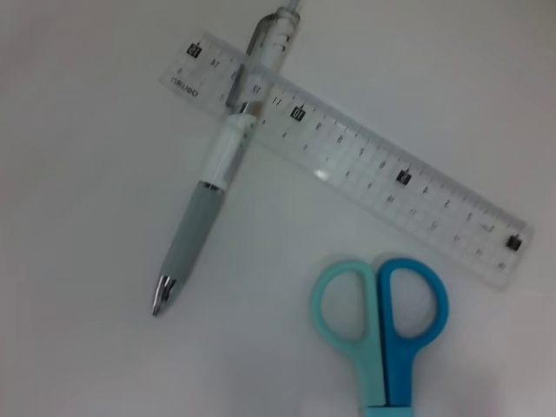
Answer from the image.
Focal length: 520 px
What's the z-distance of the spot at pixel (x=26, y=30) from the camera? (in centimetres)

~23.4 centimetres

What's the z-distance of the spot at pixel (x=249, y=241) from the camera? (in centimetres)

~21.2 centimetres

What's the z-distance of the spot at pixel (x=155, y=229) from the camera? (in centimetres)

~21.3 centimetres

